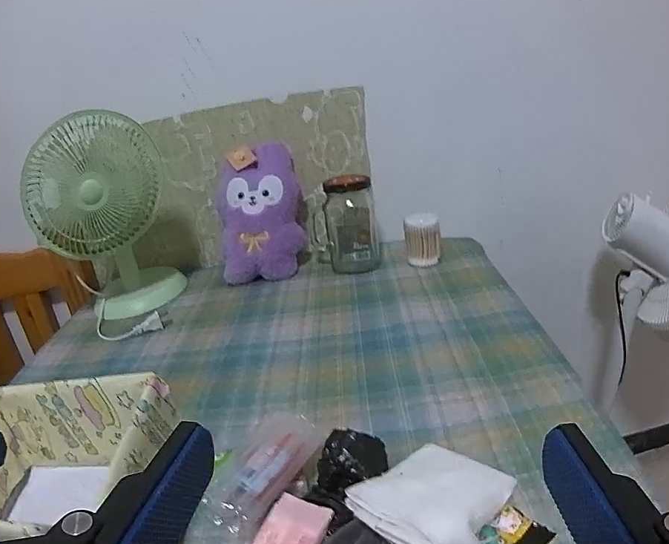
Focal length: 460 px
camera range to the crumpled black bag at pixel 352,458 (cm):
29.0
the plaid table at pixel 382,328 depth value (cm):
53.6
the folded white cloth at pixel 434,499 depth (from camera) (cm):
22.8
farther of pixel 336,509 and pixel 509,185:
pixel 509,185
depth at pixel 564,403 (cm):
36.1
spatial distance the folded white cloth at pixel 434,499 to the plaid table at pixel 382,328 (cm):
31.3
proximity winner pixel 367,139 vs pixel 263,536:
pixel 263,536
